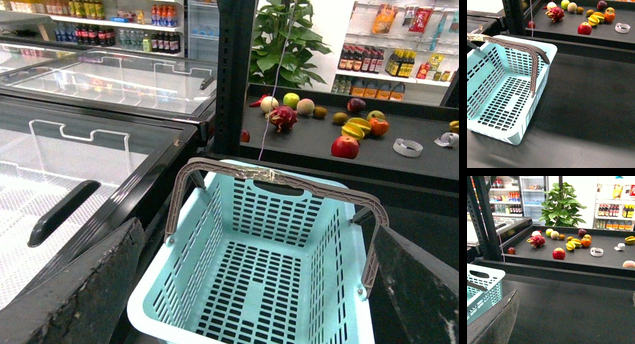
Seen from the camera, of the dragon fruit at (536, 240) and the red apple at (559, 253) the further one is the dragon fruit.
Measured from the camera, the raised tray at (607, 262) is 95.8 cm away.
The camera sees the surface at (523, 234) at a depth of 138.2 cm.
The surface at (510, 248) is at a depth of 110.0 cm.
